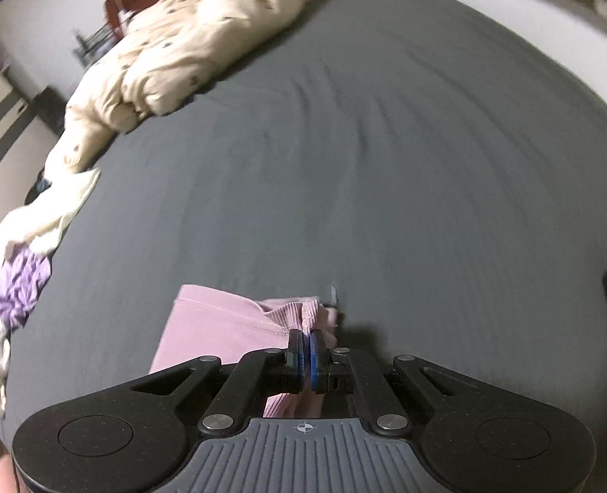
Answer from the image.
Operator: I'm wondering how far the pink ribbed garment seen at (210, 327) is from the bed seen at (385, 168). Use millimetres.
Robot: Approx. 204 mm.
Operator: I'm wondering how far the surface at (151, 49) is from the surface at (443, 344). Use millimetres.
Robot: Approx. 796 mm.
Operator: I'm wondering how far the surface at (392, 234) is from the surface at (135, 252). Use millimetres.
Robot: Approx. 319 mm.
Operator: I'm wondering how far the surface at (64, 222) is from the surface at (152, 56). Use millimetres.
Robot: Approx. 420 mm.
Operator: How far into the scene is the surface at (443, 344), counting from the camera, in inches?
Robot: Approx. 6.7 in.
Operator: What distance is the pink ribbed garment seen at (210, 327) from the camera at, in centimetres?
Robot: Approx. 17.8 cm.
